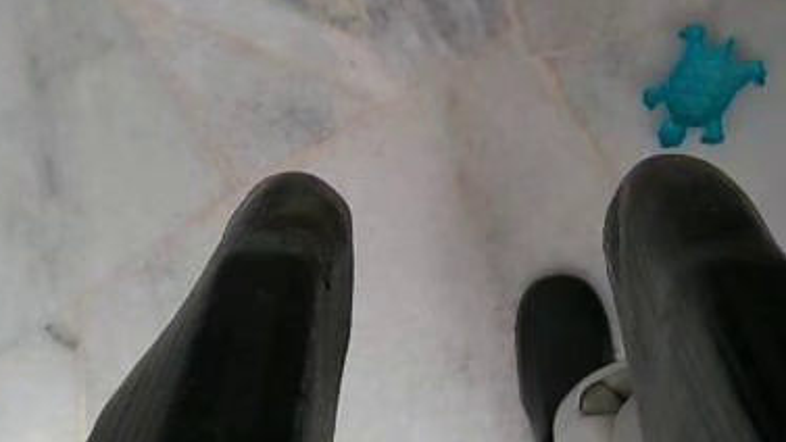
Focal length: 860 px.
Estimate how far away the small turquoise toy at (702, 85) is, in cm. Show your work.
Real size ~ 9.0 cm
Edges: (661, 142), (735, 41)
Apparent size = sqrt((735 - 661)**2 + (142 - 41)**2) = 125 px
Depth = focal length * real size / apparent size = 860 * 9.0 / 125 = 61.9 cm
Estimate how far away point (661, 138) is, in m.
0.614
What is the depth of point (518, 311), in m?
0.622
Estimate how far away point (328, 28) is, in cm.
64.2
